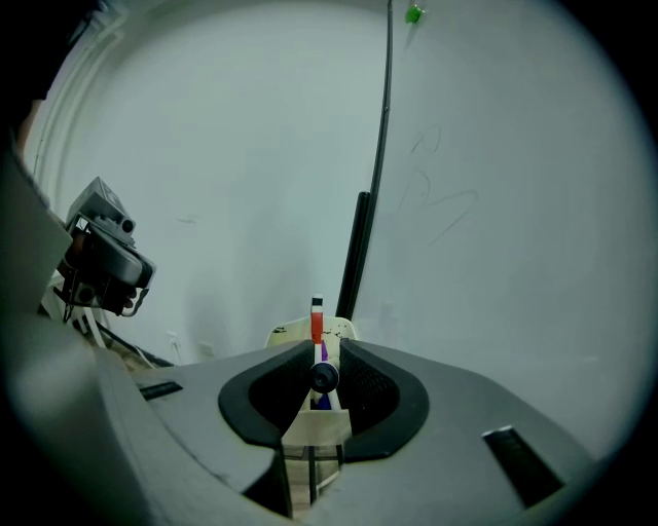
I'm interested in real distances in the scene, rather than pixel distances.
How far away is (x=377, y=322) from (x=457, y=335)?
3.12 inches

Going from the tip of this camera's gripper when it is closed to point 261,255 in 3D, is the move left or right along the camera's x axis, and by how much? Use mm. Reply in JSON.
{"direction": "left", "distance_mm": 256}

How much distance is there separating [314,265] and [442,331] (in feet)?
1.829

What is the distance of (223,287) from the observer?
570 millimetres

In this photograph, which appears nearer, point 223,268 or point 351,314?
point 351,314

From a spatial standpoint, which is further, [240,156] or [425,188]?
[240,156]

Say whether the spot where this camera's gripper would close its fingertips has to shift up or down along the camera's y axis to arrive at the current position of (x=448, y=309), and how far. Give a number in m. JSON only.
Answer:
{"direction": "up", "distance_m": 0.033}

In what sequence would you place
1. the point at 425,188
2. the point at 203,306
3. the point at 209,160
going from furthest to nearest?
1. the point at 203,306
2. the point at 209,160
3. the point at 425,188

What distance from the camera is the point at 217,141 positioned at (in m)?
0.441

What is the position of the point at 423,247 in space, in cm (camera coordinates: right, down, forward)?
(5.3, -0.9, 8.1)

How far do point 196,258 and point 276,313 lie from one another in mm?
412

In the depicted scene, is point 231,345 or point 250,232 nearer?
point 250,232

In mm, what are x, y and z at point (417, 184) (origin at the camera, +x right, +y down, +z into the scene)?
(58, -52, 89)

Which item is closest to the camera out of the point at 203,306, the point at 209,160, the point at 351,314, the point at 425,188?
the point at 425,188

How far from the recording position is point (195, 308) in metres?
0.571

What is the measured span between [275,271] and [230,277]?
19.1 centimetres

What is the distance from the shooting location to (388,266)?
0.122m

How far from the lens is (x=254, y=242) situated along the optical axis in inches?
21.77

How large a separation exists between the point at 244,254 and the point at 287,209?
241 millimetres

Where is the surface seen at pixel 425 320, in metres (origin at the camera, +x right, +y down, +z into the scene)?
(0.048, 0.029, 0.070)

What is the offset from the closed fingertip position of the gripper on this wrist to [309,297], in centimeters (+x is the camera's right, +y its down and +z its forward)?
(-7.7, 9.0, 52.2)

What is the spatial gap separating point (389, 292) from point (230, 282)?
0.645 meters

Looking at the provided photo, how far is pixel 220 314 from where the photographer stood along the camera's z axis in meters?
0.592

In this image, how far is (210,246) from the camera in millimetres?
529

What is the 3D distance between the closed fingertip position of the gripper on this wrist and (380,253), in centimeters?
8.9

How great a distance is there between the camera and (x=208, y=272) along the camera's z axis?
54.9 cm

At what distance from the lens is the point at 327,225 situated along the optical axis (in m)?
0.574
